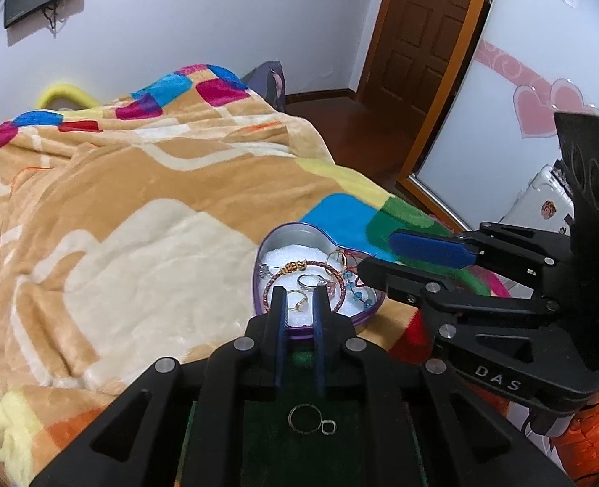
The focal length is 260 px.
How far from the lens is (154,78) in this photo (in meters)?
0.944

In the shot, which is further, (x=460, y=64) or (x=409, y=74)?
(x=409, y=74)

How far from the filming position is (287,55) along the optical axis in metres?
1.320

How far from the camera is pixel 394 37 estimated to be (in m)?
1.305

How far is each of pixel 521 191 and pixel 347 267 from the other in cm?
78.0

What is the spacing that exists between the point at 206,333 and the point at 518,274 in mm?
210

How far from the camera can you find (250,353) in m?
0.076

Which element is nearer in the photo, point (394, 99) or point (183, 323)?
point (183, 323)

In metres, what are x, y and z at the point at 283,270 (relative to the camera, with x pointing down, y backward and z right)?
(0.020, -0.192, -0.012)

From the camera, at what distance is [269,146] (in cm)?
38.4

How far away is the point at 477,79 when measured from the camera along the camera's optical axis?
0.677 metres

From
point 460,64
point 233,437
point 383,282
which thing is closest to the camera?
point 233,437

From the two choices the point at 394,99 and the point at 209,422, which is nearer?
the point at 209,422

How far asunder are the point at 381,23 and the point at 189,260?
206.5 centimetres

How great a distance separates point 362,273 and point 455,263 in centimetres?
5.9

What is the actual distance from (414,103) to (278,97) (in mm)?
992

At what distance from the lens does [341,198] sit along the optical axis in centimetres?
28.3

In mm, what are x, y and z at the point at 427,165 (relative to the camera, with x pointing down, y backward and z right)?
(-367, -1096, 616)

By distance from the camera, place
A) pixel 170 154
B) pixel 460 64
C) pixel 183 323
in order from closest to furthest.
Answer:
pixel 183 323
pixel 170 154
pixel 460 64

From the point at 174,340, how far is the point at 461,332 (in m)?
0.177

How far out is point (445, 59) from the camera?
112.9 centimetres

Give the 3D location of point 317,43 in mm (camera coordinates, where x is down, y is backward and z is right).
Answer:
(-1341, -1357, 123)

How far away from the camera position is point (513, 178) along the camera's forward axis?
0.751 meters
